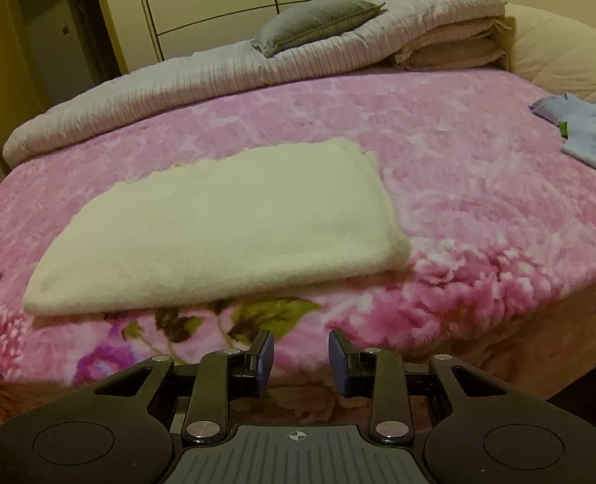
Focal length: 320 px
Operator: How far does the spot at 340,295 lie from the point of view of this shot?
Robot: 27.9 cm
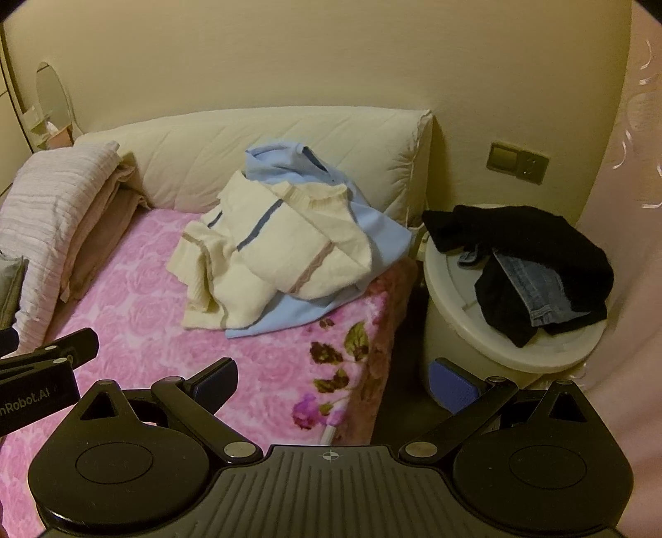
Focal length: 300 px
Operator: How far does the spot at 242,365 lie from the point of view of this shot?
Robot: 57.4 cm
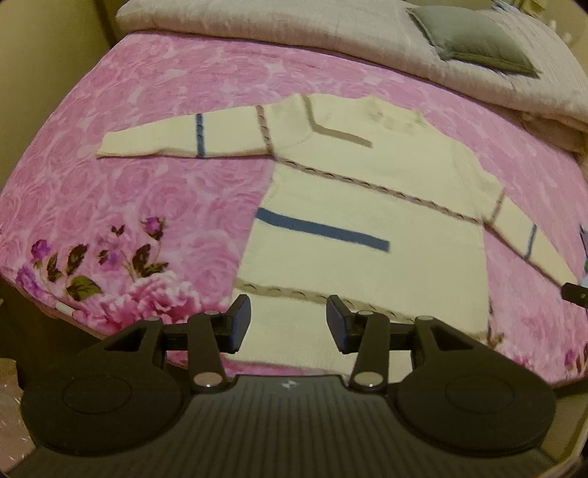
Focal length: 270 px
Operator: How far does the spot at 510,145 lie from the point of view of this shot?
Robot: 59.4 cm
